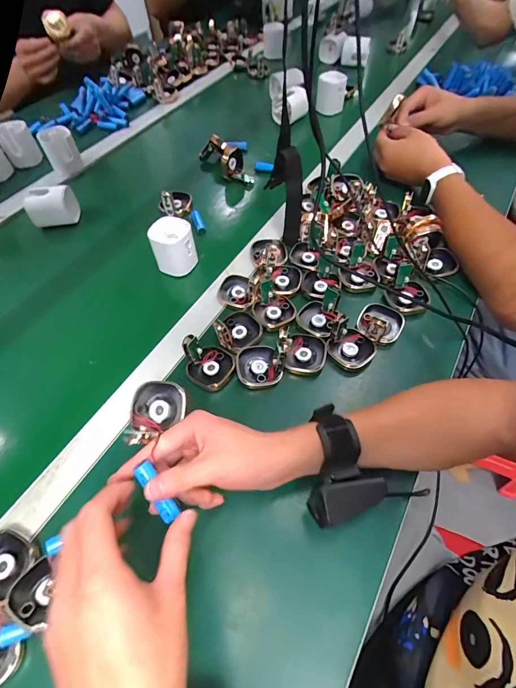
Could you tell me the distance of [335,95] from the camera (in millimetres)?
777

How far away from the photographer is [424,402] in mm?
332

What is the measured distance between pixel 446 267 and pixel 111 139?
73.3 cm

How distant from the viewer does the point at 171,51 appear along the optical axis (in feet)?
3.184

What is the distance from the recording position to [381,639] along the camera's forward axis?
15.48 inches

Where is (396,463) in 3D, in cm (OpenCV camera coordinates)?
(13.4, 11.5, 33.1)

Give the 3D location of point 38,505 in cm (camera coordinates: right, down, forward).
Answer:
(-22.0, 16.2, 34.4)

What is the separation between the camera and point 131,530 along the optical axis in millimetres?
260

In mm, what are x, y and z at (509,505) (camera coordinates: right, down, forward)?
(663, 426, 906)

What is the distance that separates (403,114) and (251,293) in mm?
464

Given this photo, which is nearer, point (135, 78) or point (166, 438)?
point (166, 438)

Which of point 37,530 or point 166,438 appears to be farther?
point 37,530

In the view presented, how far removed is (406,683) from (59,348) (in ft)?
3.010

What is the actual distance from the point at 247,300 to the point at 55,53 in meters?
0.958

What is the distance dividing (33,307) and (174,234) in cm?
57.7

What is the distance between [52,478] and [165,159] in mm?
879

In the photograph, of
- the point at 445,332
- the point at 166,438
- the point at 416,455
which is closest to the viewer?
the point at 166,438

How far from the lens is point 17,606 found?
27.9 cm

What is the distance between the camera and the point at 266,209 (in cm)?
63.8

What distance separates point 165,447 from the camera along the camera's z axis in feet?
0.926

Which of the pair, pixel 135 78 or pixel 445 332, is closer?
pixel 445 332

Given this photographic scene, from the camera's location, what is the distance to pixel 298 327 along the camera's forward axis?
1.509 ft

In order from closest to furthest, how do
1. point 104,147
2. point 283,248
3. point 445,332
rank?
point 445,332 < point 283,248 < point 104,147
